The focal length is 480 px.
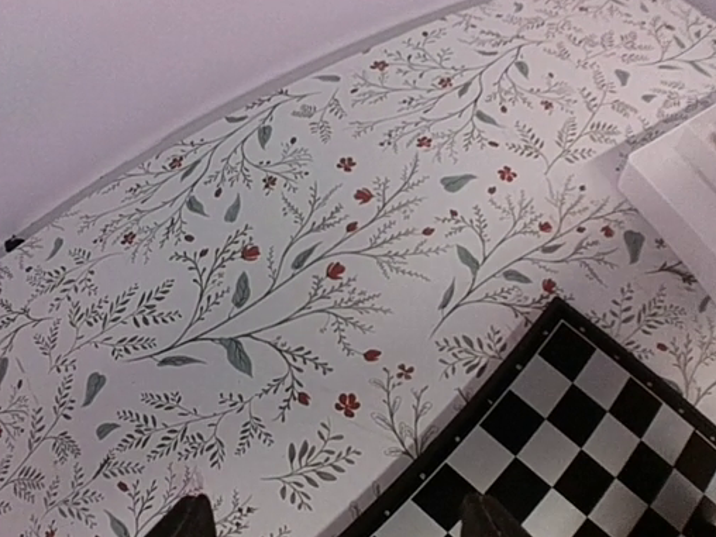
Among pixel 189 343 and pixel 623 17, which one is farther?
pixel 623 17

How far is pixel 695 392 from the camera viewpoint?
290 millimetres

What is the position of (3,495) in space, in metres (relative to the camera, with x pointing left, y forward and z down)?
(0.301, 0.300, 0.194)

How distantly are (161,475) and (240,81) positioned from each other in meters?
0.40

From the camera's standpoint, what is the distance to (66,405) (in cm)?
33.7

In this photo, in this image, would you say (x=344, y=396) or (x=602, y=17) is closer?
(x=344, y=396)

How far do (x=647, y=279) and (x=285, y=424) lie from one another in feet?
0.98

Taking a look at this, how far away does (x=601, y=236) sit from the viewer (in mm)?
361

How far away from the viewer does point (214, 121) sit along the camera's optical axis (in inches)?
18.59

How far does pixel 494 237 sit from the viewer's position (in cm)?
37.0

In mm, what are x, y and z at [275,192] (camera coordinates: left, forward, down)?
(72, 416, -67)

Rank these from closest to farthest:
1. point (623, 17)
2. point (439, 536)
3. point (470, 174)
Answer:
point (439, 536), point (470, 174), point (623, 17)

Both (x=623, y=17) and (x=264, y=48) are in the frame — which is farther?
(x=623, y=17)

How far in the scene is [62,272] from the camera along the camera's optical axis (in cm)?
40.3

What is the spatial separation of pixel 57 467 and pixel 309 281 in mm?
260

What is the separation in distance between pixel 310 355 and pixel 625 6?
61.0 centimetres

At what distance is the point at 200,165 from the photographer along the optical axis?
1.456ft

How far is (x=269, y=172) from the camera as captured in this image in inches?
16.84

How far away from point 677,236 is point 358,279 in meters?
0.27

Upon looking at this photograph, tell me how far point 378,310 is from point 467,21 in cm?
38.4

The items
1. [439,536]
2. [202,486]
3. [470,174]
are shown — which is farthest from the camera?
[470,174]

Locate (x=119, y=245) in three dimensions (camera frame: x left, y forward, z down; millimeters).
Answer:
(222, 409, -22)

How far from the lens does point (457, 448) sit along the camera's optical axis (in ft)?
0.93
